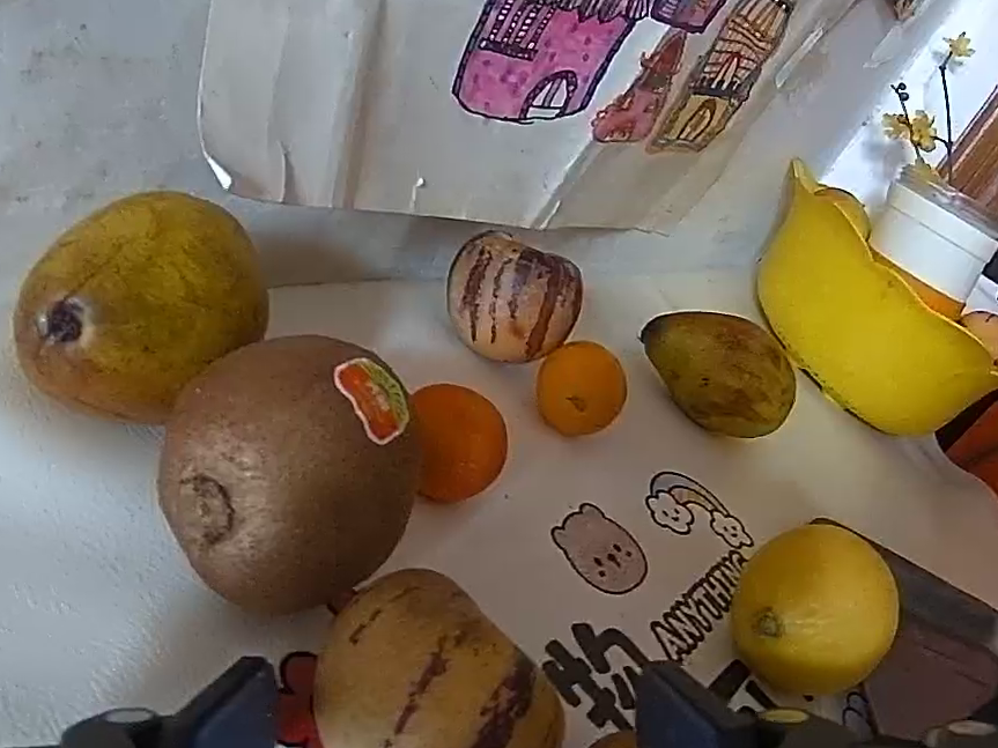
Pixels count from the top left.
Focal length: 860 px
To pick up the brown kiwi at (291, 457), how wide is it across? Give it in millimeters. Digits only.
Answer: 54
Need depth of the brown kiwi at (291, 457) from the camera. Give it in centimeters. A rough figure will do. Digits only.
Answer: 16
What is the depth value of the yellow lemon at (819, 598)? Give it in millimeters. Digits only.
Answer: 240
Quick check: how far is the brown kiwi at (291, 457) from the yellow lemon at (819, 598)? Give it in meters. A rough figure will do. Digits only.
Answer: 0.17
